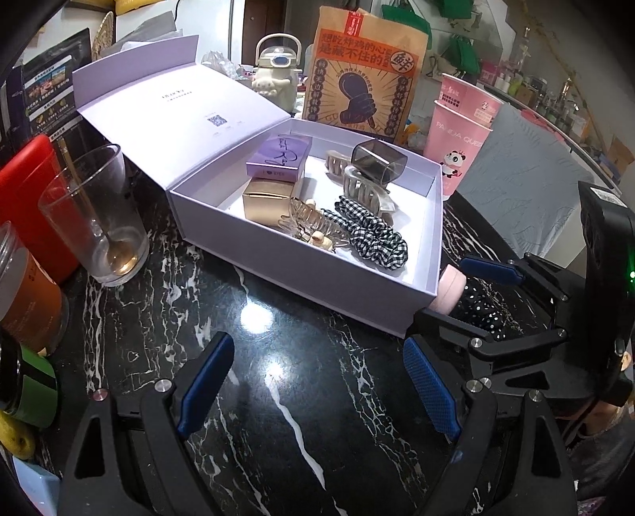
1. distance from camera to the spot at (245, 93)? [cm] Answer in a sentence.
It's 27.4 cm away.
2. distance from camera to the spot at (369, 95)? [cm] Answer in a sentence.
It's 27.0 cm away.
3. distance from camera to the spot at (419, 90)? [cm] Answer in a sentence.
It's 167.0 cm away.
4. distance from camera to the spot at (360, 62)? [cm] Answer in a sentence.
It's 23.2 cm away.
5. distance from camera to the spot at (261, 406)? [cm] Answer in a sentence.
It's 13.8 cm away.
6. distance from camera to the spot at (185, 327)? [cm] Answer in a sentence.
It's 16.4 cm away.
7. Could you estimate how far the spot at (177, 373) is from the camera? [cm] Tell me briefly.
Somewhere near 7.6 cm.
